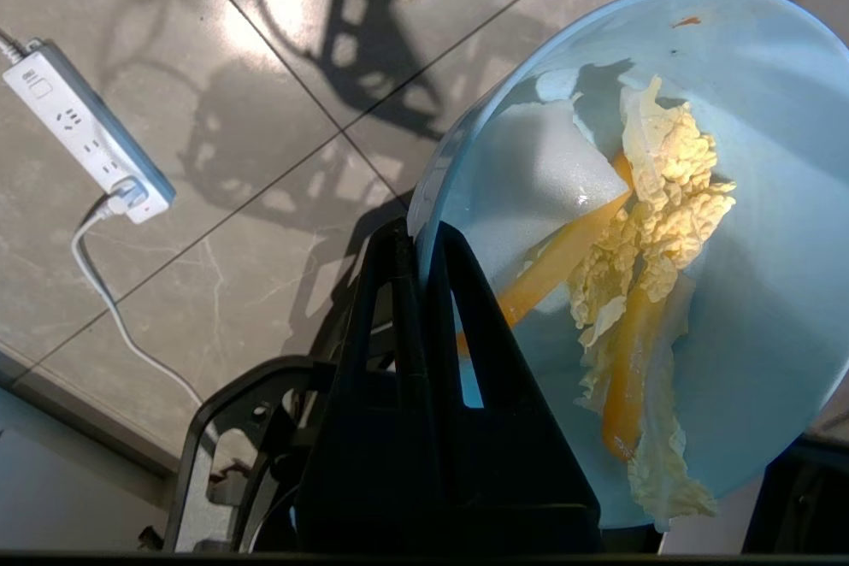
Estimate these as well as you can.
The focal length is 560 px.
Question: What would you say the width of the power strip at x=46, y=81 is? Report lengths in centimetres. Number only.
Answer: 6.4

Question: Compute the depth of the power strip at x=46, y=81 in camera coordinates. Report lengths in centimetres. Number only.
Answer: 59.5

